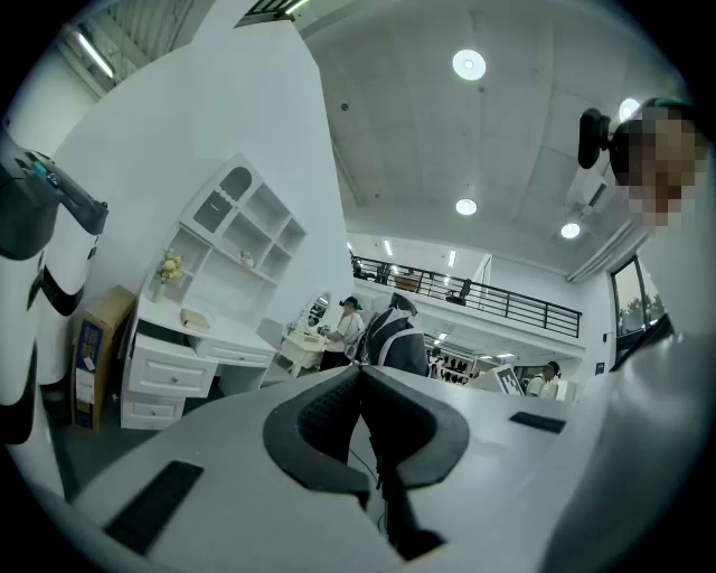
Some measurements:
Does the camera see pixel 357,262 at a greater distance than the umbrella at 395,339?
=> Yes
Of pixel 439,247 and pixel 210,299, which has the smaller depth?
=> Pixel 210,299
Say the depth of pixel 414,255.
=> 6.77 meters
please estimate depth for pixel 319,299
=> 2.74 meters
Say the depth of pixel 316,360.
=> 2.21 meters
How far away from the viewer does pixel 435,235 sit?
=> 5.41 meters
